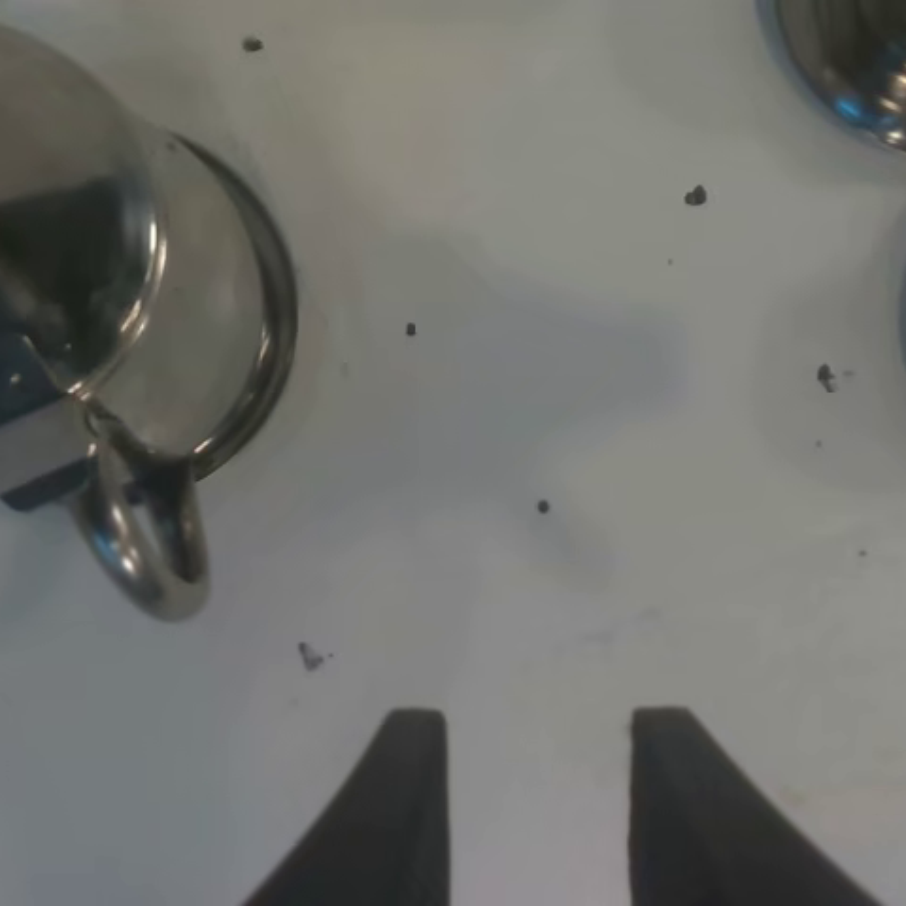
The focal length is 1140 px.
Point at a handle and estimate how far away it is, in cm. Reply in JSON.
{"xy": [159, 574], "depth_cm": 22.2}
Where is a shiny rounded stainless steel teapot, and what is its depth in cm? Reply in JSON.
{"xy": [100, 297], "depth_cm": 20.0}
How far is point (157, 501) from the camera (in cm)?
24.3
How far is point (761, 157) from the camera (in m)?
0.29
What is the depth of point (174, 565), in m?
0.24
